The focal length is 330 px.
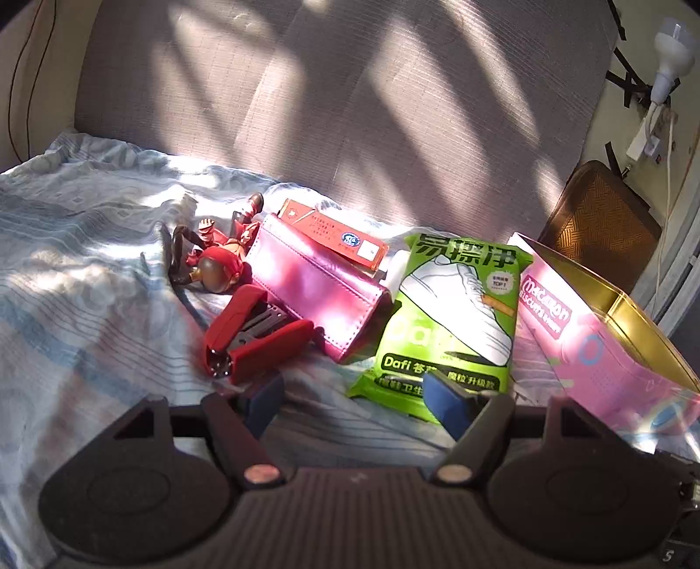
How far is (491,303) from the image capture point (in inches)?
7.09

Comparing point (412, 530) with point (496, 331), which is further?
point (496, 331)

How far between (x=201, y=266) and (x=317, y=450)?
0.434 ft

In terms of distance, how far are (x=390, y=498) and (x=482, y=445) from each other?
0.028 m

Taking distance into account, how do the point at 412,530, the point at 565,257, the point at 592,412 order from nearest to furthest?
the point at 412,530, the point at 592,412, the point at 565,257

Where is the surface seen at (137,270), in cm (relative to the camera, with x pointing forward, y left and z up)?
(17.3, 14.1, 1.9)

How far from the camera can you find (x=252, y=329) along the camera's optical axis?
0.160 meters

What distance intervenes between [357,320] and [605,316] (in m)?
0.570

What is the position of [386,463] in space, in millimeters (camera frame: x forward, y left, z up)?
(138, -13, -75)

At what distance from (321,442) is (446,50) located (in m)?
0.440

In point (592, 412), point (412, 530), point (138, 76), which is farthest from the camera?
point (138, 76)

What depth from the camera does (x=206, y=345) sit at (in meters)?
0.144

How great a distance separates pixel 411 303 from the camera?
191 millimetres

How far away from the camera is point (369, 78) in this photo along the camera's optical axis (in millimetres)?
336

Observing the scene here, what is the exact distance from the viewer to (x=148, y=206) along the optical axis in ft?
0.850

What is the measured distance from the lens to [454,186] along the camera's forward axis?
431 millimetres

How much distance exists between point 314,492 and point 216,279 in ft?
0.547

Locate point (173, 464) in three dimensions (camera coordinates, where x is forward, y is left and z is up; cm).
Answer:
(5.7, 4.1, -3.6)

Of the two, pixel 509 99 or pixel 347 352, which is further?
pixel 509 99

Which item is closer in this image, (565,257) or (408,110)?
(408,110)

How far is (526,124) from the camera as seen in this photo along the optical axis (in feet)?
1.233

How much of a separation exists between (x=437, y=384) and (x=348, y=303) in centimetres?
7.4

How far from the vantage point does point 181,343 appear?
150mm
